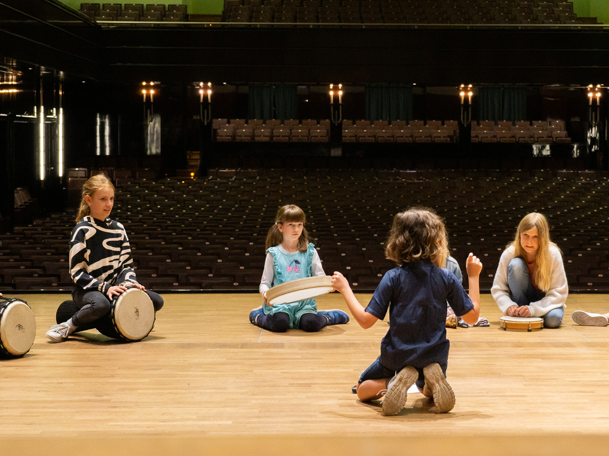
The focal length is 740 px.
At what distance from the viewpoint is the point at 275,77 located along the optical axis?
1800 centimetres

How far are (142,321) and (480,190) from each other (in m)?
11.8

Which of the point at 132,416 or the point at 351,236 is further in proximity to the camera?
the point at 351,236

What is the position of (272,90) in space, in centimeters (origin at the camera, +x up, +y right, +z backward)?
(405, -94, -2180)

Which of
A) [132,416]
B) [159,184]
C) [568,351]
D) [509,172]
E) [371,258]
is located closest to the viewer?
[132,416]

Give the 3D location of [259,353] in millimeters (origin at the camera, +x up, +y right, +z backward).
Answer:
(-846, -306, -5028)

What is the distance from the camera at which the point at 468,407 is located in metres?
3.75

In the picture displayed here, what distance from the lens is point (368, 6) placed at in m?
20.5

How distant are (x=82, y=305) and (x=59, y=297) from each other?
2736 mm

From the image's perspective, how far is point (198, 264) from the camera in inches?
353

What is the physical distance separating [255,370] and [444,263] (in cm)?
149

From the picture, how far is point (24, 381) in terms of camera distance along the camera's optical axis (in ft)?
13.9

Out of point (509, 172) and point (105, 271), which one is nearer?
point (105, 271)

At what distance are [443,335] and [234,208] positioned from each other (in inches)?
390

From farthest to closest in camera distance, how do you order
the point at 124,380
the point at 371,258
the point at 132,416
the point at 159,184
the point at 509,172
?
the point at 509,172 > the point at 159,184 > the point at 371,258 > the point at 124,380 > the point at 132,416

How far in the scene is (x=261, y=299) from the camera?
24.3 ft

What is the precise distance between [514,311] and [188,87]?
55.7 ft

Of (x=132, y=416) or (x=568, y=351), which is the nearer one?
(x=132, y=416)

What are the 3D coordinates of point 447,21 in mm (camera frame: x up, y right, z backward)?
(5463, 3780, -19517)

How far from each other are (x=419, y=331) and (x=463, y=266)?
6.59 metres

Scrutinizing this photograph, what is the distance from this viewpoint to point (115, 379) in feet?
14.1

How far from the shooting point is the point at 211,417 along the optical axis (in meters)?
3.55

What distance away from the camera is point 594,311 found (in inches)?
268
